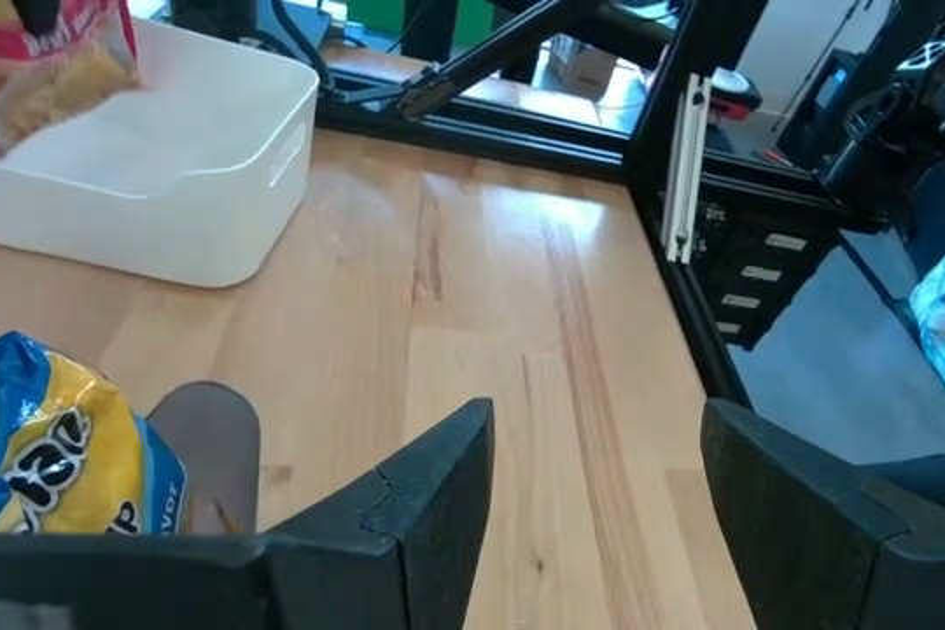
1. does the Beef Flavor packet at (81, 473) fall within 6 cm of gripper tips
no
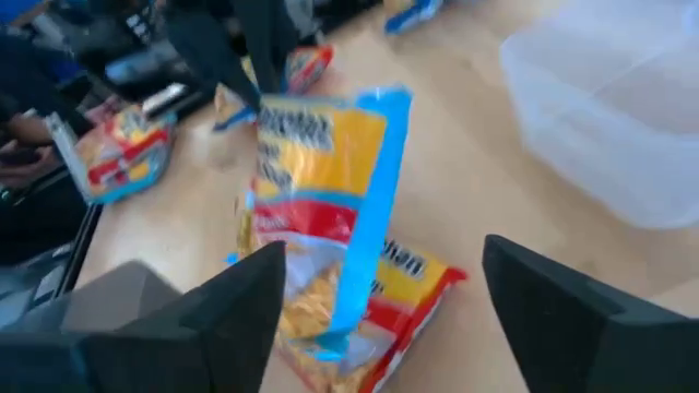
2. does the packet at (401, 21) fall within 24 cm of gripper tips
no
